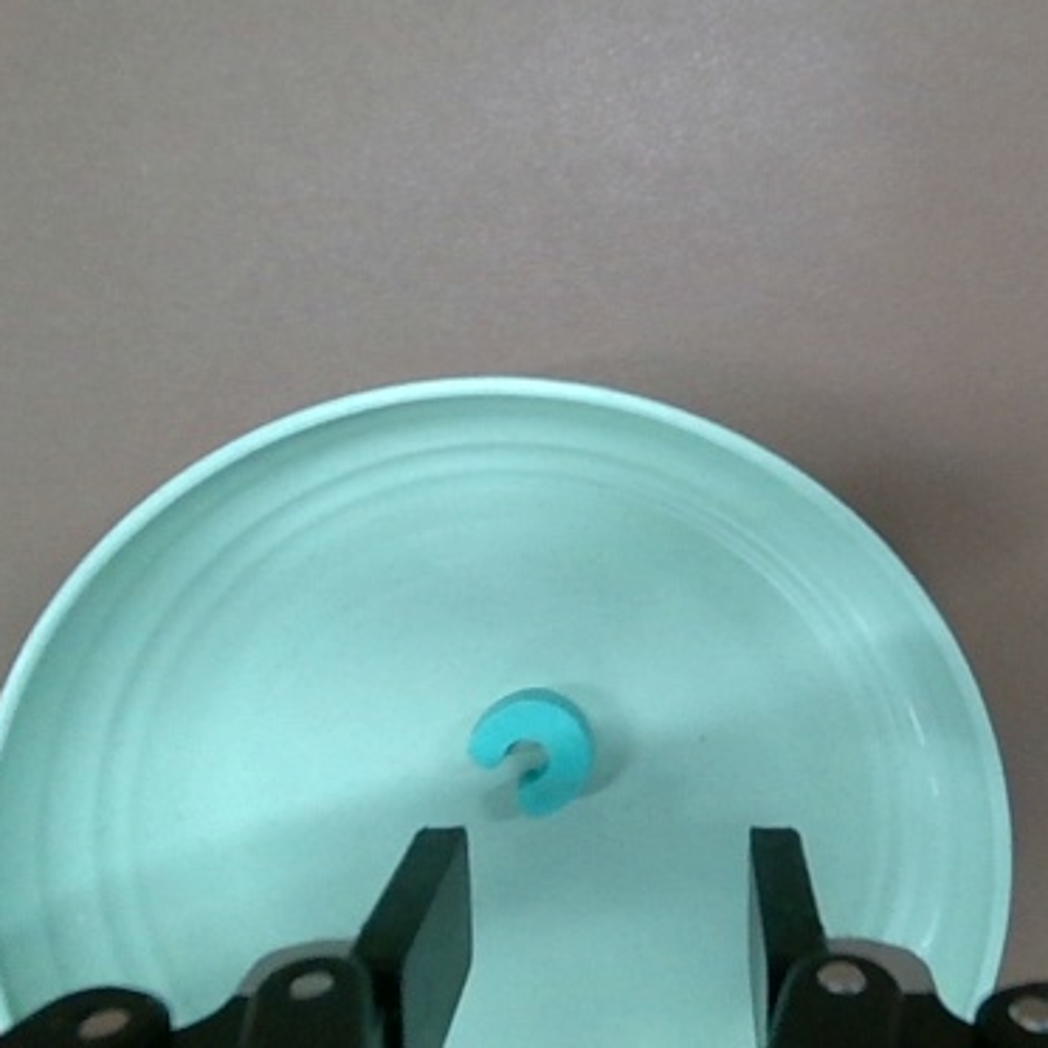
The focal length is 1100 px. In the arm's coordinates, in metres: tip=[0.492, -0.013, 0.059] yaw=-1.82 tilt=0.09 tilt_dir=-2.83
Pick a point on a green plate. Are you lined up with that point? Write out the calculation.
Green plate: pixel (249, 694)
Spot straight below the gripper: (609, 726)
Offset right in the image ≈ -0.072 m
Offset up in the image ≈ 0.011 m
Image right, in the arm's axes = (cos(yaw), sin(yaw)) = (cos(-1.82), sin(-1.82)) = (-0.247, -0.969)
Image up, in the arm's axes = (-sin(yaw), cos(yaw)) = (0.969, -0.247)
Move = offset right · image right + offset up · image up = -0.072 · (-0.247, -0.969) + 0.011 · (0.969, -0.247) = (0.028, 0.067) m
New position = tip + move = (0.492, -0.013) + (0.028, 0.067) = (0.520, 0.054) m
Length of the move = √(0.028² + 0.067²) = 0.073 m
Lined up (within 0.02 m)? 0.073 ≥ 0.02, so no
